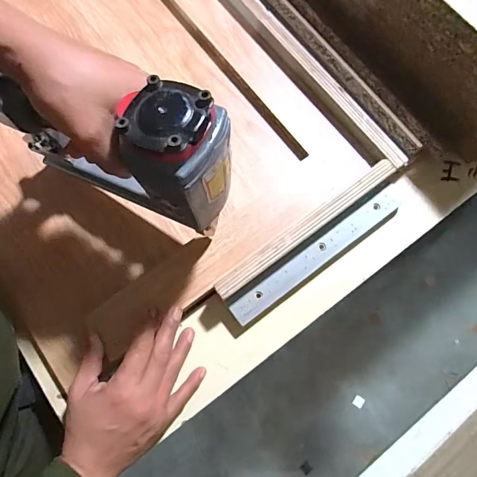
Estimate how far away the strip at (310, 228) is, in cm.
38.7
